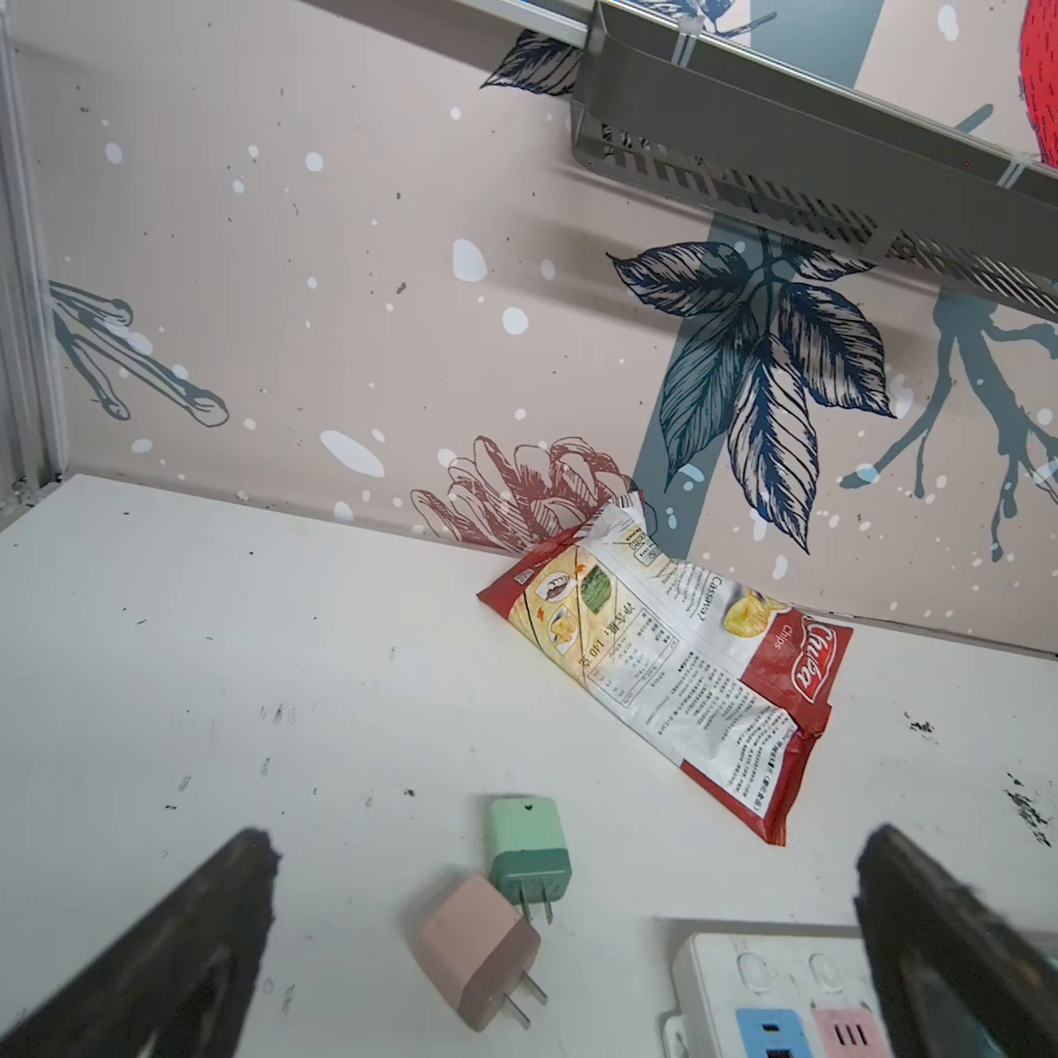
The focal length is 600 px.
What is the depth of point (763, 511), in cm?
65.5
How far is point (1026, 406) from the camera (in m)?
0.620
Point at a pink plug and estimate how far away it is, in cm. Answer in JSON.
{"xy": [475, 952], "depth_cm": 27.3}
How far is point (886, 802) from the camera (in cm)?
45.7
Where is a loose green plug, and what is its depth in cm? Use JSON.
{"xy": [530, 848], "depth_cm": 32.1}
